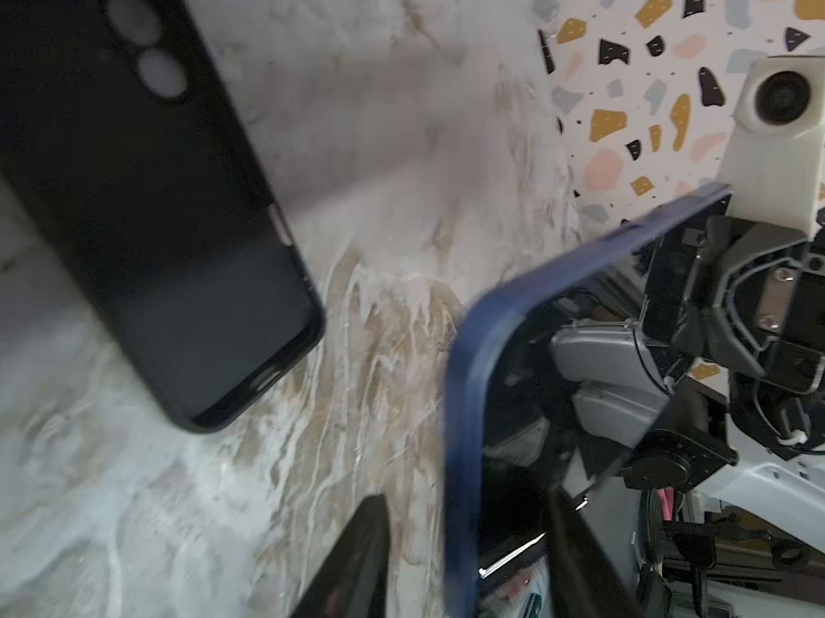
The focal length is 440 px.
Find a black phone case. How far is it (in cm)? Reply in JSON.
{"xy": [131, 171], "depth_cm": 15.5}
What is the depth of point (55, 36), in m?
0.14
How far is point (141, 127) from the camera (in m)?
0.16
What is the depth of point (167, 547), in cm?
15.5
